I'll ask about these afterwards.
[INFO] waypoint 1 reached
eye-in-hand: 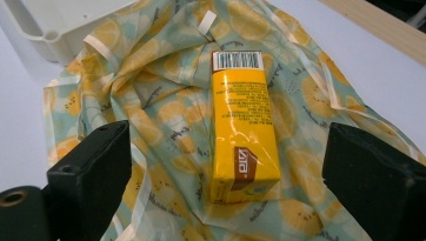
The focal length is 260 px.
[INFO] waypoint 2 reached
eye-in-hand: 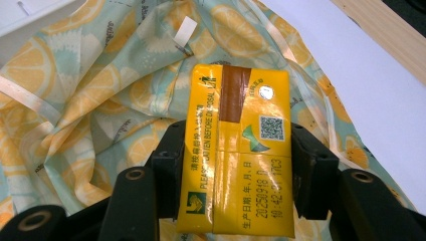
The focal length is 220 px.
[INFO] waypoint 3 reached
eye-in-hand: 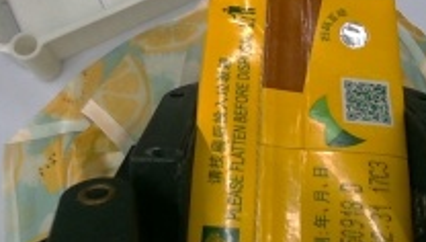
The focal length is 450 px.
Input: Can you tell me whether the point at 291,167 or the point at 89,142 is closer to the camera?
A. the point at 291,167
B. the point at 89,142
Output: A
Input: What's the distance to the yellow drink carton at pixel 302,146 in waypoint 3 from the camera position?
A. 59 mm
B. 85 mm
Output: B
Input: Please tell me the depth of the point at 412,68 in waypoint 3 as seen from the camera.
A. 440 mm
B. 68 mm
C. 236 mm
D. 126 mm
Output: C
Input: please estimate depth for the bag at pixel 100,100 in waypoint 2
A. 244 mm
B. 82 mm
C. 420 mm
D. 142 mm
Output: D
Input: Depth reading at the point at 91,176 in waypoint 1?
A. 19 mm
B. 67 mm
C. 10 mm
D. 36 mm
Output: B
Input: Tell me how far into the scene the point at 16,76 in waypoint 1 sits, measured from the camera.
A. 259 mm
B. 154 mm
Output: A
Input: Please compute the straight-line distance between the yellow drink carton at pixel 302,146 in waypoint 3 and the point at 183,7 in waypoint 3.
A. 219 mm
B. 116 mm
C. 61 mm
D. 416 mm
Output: A
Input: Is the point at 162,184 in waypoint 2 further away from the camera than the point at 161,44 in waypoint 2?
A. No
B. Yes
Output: A
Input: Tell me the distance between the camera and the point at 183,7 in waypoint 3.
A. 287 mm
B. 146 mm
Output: A
